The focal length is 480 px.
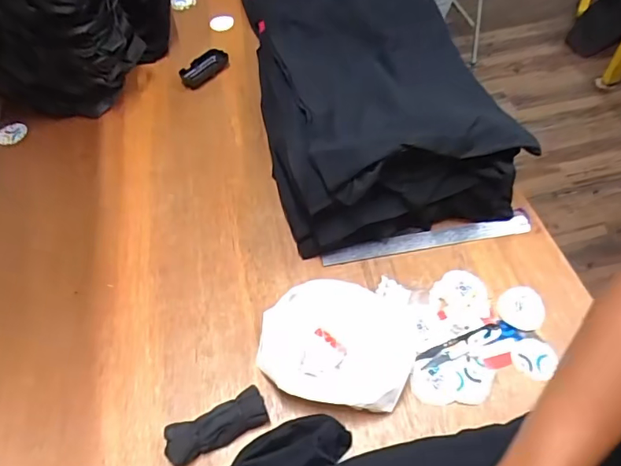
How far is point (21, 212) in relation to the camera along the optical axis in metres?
0.802

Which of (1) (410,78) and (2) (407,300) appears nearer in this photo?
(2) (407,300)

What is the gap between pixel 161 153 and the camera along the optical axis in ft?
2.861

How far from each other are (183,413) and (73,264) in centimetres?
30.2

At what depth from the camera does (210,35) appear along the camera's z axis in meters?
1.083

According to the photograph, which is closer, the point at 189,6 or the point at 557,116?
the point at 189,6

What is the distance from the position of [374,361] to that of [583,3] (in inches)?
99.35

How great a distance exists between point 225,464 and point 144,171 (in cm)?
51.4

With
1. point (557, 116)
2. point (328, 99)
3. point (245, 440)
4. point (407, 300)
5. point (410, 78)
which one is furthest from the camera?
point (557, 116)

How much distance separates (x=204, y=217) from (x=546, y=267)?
1.774 feet

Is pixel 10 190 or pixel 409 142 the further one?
pixel 10 190

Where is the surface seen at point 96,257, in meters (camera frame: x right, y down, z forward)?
(-0.335, 0.038, 0.752)

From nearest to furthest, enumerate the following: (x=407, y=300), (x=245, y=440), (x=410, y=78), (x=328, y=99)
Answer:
(x=245, y=440), (x=407, y=300), (x=328, y=99), (x=410, y=78)

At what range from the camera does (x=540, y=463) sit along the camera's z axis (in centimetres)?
38.5

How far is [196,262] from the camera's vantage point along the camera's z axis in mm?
746

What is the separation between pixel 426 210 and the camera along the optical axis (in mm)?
715

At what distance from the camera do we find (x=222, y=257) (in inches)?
29.38

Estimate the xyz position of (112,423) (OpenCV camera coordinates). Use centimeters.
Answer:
(-25.4, 24.6, 61.9)

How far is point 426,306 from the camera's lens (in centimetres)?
67.3

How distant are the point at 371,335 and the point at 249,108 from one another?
0.540 m

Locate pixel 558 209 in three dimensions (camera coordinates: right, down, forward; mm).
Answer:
(895, -84, 1733)

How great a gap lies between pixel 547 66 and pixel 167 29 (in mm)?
1894

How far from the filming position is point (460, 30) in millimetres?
2483
